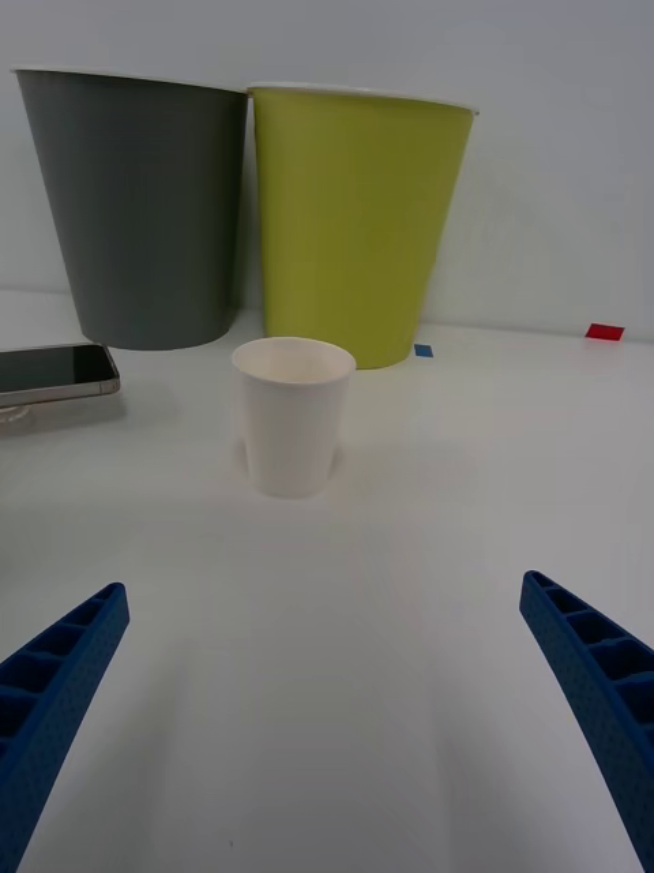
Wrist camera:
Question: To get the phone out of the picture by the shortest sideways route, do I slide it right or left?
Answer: Left

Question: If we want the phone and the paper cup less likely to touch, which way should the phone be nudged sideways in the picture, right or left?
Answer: Left

